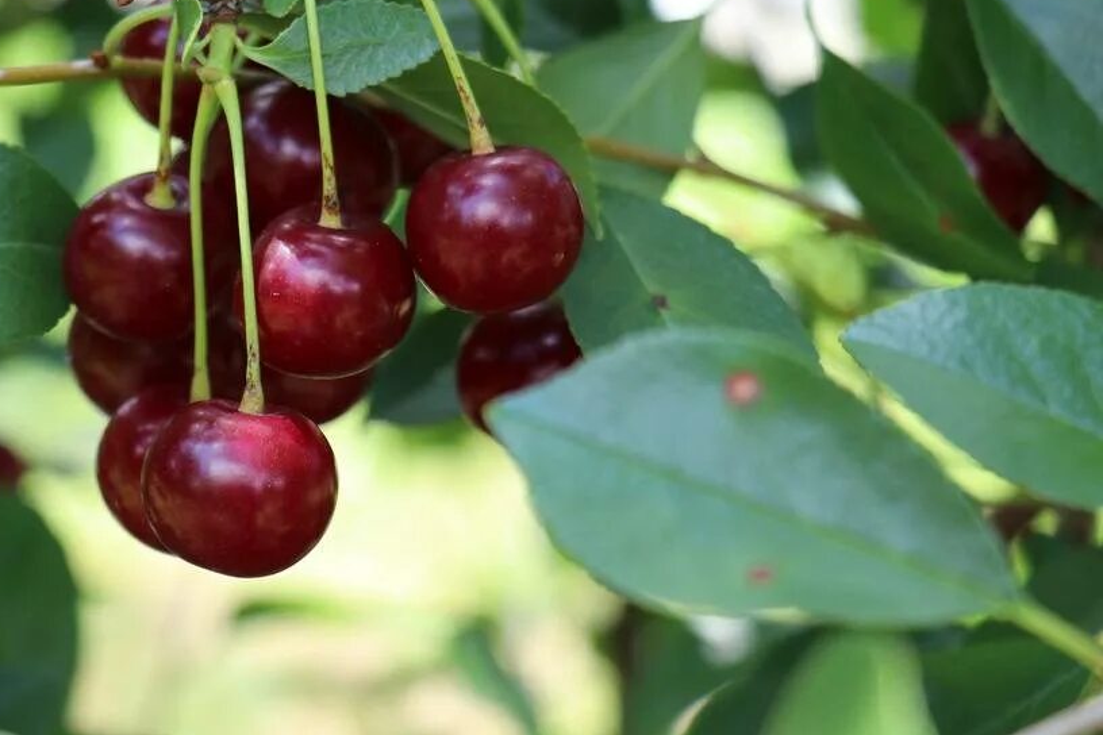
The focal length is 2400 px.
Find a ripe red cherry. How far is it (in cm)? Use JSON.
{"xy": [241, 488], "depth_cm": 26.0}
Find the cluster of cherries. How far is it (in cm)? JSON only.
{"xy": [303, 308], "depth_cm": 26.4}
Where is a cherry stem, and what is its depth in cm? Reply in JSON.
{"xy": [245, 245], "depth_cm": 27.0}
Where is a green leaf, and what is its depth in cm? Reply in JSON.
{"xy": [748, 484], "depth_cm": 22.3}
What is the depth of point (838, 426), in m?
0.227
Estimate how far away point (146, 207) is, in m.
0.287
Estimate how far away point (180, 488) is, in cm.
26.2
